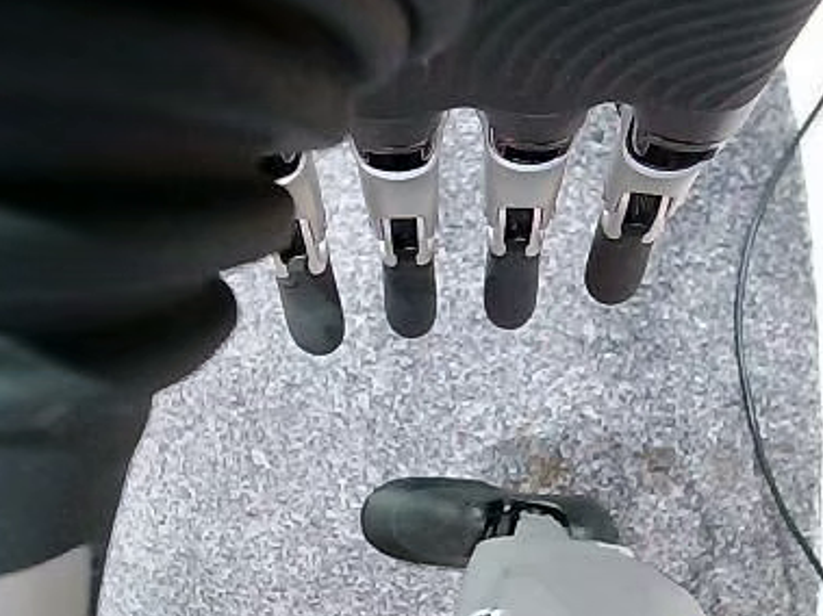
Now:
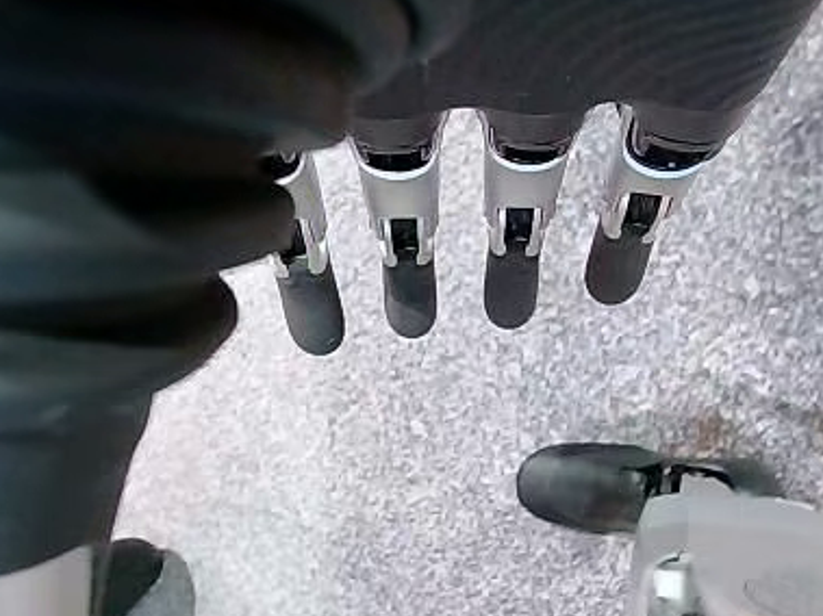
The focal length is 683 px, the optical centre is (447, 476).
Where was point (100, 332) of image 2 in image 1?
on the gripper
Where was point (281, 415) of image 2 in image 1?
hidden
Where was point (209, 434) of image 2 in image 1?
hidden
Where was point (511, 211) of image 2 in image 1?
on the gripper
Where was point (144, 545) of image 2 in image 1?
out of view
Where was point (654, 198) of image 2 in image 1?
on the gripper
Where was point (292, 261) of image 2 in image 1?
on the gripper
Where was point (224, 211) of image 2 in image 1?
on the gripper
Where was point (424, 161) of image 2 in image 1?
on the gripper
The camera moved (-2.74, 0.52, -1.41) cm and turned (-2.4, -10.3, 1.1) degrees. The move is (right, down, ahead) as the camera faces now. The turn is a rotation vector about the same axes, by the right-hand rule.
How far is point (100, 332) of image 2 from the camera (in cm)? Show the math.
Match in image 1: it moves with the camera, so can't triangulate
Estimated depth: about 4.9 cm
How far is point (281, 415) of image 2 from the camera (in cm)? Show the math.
Match in image 1: hidden, so can't triangulate
Estimated depth: about 63.4 cm
